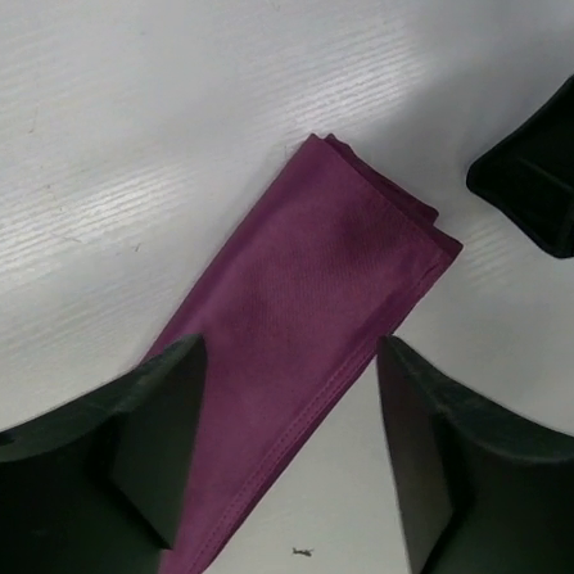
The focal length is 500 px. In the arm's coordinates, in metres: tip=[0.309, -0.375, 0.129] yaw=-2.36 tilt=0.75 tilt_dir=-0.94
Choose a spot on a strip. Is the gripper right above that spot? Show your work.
Strip: at (307, 295)
Where the gripper would land: (271, 293)
Error right in the image: about 0.017 m
Error up in the image: about -0.001 m
Image right, in the arm's axes = (cos(yaw), sin(yaw)) = (cos(-2.36), sin(-2.36)) = (-0.710, -0.704)
Image up, in the arm's axes = (-sin(yaw), cos(yaw)) = (0.704, -0.710)
Move = error right * image right + error up * image up = 0.017 * (-0.710, -0.704) + (-0.001) * (0.704, -0.710) = (-0.013, -0.011) m
Target = tip + move = (0.309, -0.375) + (-0.013, -0.011) = (0.296, -0.386) m
Distance to move = sqrt((-0.013)^2 + (-0.011)^2) = 0.017 m
Lined up (within 0.02 m)? 0.017 < 0.02, so yes
